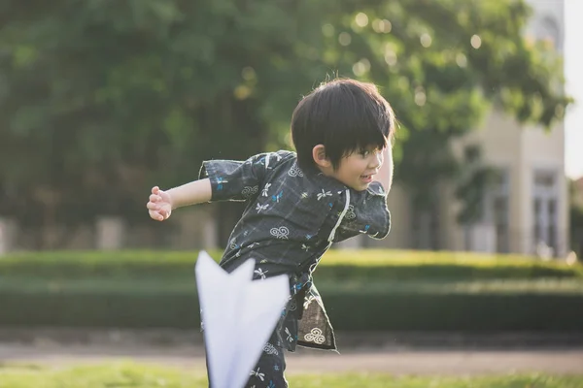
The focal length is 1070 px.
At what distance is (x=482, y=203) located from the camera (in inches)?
1204

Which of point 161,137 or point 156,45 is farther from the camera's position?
point 161,137

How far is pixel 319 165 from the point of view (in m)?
3.89

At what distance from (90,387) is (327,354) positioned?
6.68 meters

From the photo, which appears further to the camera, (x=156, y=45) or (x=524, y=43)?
(x=524, y=43)

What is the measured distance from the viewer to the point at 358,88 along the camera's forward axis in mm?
3787

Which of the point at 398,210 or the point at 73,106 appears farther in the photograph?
the point at 398,210

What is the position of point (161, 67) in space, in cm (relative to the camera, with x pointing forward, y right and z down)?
(1612, -196, -191)

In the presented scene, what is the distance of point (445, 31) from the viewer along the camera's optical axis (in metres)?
18.6

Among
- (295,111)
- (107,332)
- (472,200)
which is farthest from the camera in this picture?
(472,200)

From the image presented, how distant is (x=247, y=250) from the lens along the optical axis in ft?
12.7

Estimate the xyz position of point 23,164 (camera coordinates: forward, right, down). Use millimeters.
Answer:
(22250, -5571, -617)

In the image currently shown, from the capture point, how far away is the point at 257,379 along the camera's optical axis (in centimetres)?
363

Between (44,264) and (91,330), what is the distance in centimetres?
269

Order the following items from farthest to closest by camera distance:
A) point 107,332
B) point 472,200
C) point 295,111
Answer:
point 472,200 → point 107,332 → point 295,111

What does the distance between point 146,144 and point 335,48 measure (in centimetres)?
568

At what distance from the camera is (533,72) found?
63.7 ft

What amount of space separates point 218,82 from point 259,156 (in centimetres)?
1215

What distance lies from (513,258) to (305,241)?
17.1 meters

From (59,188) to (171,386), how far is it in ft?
72.1

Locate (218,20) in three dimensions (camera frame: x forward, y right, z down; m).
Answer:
(15.87, -1.09, -2.57)

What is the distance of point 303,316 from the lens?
4074mm

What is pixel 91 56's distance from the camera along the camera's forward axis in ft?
54.3
